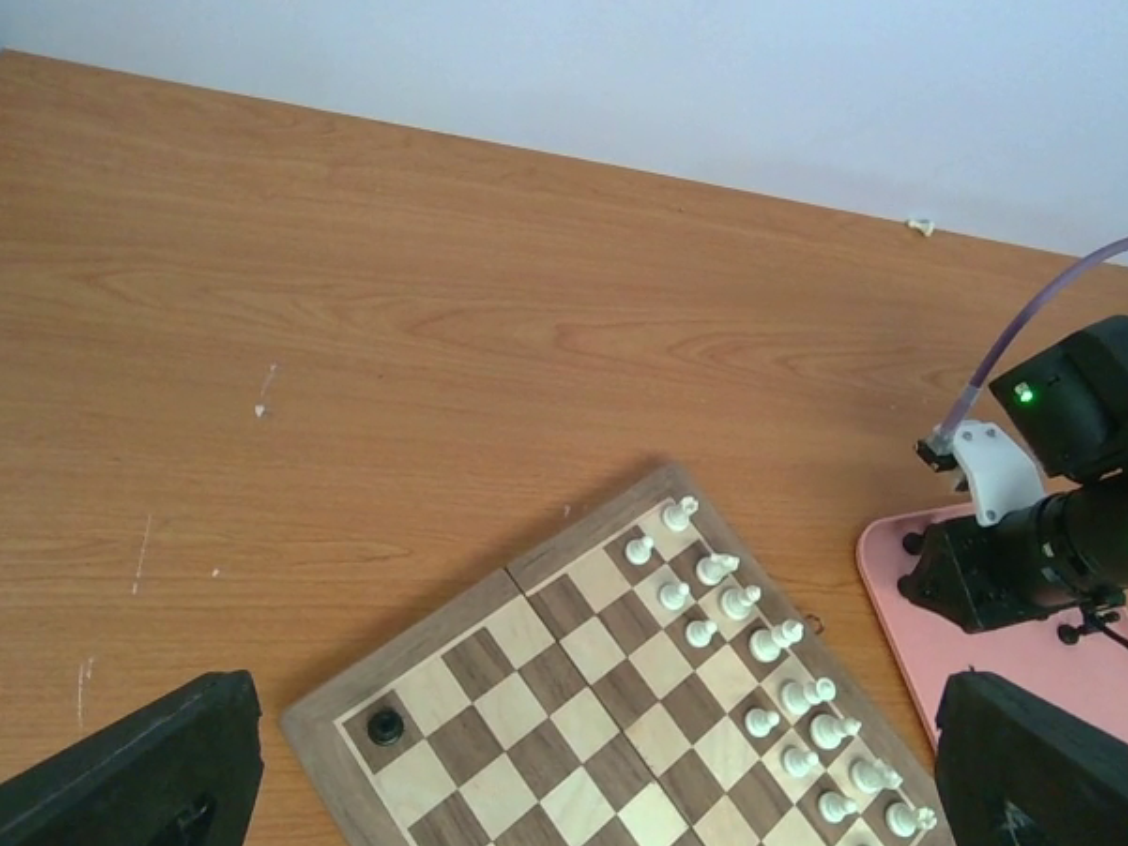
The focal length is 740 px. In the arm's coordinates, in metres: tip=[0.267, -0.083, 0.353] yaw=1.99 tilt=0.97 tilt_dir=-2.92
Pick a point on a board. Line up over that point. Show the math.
Board: at (573, 758)
Going straight down, the gripper lands at: (421, 825)
Gap right in the picture ≈ 0.076 m
Gap up in the picture ≈ 0.034 m
Picture right, in the arm's axes = (cos(yaw), sin(yaw)) = (cos(1.99), sin(1.99)) = (-0.407, 0.913)
Picture up, in the arm's axes = (-sin(yaw), cos(yaw)) = (-0.913, -0.407)
Move = gap right · picture right + gap up · picture up = 0.076 · (-0.407, 0.913) + 0.034 · (-0.913, -0.407) = (-0.062, 0.056) m
New position = tip + move = (0.267, -0.083) + (-0.062, 0.056) = (0.205, -0.027) m
Length of the move = √((-0.062)² + 0.056²) = 0.084 m
Lined up already (within 0.02 m)? 0.084 ≥ 0.02, so no
